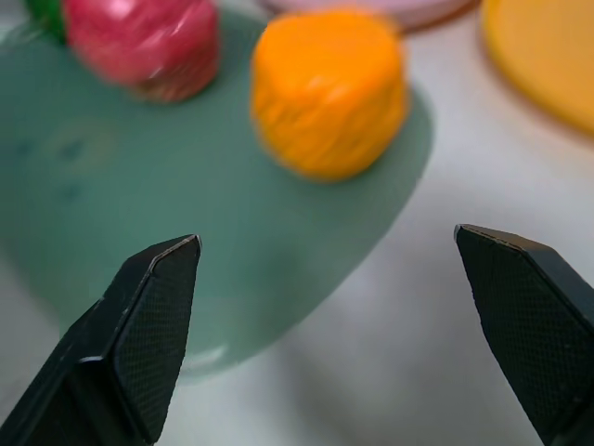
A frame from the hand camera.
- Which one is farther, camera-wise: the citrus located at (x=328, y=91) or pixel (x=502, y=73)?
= pixel (x=502, y=73)
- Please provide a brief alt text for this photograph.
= Gripper above colourful items on a pale surface
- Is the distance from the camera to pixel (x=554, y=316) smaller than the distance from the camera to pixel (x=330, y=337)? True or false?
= true
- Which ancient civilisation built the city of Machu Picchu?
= The Inca civilisation
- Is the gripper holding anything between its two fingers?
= No, there is nothing held between the gripper's fingers.
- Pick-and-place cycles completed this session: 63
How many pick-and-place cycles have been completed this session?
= 63 cycles
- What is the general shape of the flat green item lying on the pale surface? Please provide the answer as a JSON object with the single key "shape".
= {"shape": "round"}
